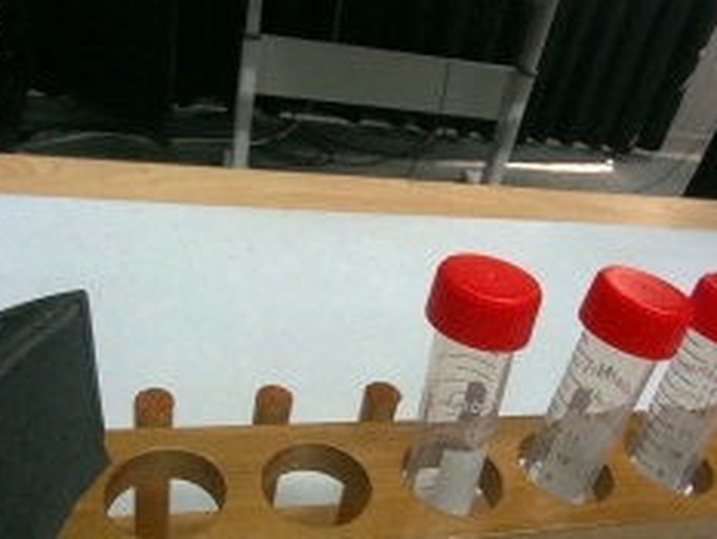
- width of the red cap at x=484, y=303 in scene: 19 mm
- lens-to-red cap at x=484, y=303 distance: 122 mm
